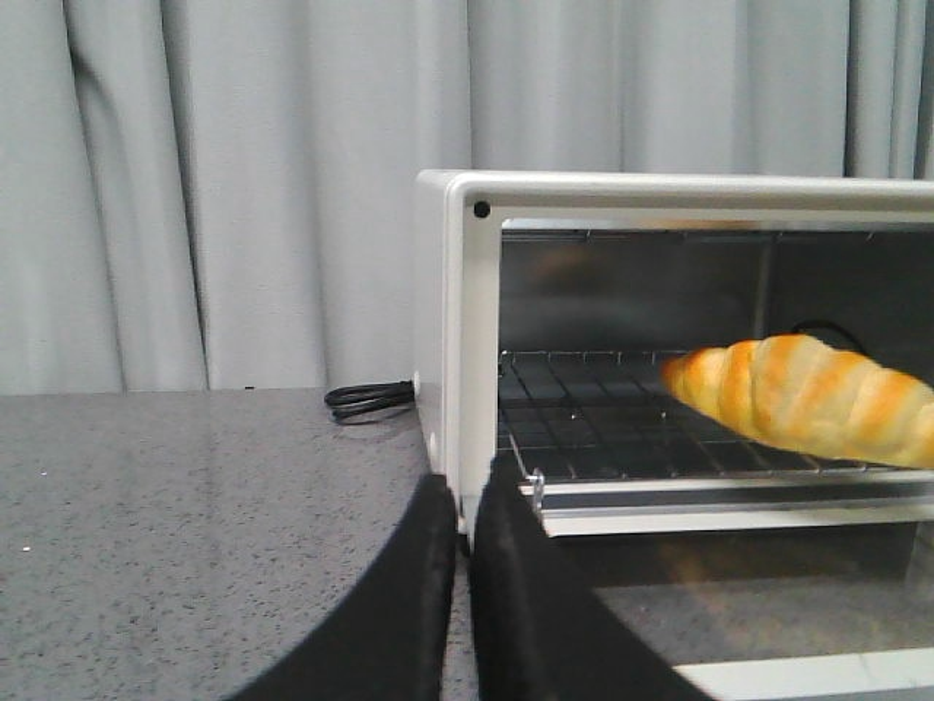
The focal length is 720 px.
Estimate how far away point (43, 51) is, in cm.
57.4
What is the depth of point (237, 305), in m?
0.643
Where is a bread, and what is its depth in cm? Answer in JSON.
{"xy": [793, 393], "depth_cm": 33.3}
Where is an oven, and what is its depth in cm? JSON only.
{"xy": [562, 284], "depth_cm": 55.2}
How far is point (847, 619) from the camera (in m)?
0.339
